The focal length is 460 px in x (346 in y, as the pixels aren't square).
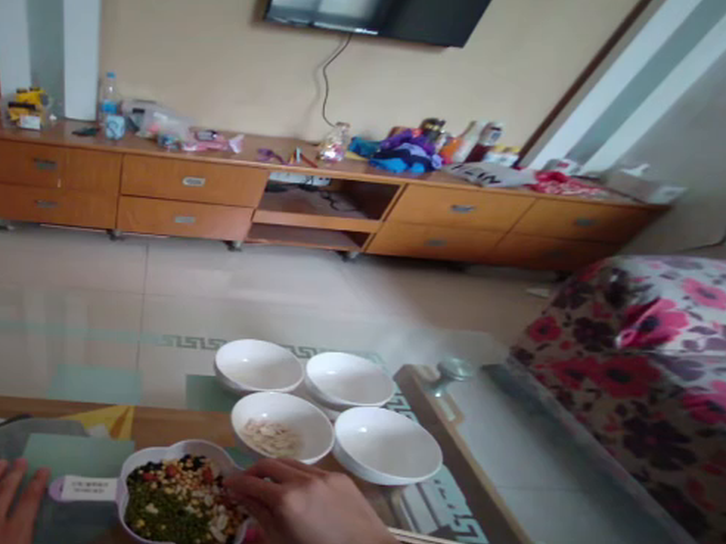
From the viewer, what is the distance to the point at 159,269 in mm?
1769

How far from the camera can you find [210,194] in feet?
5.531

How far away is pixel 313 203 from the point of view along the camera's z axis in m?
2.247

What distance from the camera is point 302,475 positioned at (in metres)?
0.379

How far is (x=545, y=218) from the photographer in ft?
7.734

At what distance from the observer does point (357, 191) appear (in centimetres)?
245.9

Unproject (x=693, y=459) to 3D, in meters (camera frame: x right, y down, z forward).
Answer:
(0.593, 0.493, 1.158)

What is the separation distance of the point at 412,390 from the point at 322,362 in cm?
30.3

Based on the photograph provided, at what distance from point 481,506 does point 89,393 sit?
59.0 centimetres

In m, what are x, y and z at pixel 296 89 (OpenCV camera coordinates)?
(-0.283, -0.992, 2.074)

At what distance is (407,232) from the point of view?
2125 mm

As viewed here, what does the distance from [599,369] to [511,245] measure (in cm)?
115.2

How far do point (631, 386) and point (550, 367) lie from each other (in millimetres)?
222

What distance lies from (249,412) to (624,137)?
8.737 ft

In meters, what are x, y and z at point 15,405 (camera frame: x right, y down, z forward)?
(-0.657, 0.348, 0.713)

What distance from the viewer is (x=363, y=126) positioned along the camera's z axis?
7.572 ft

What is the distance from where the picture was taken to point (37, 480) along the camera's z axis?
1.127 feet
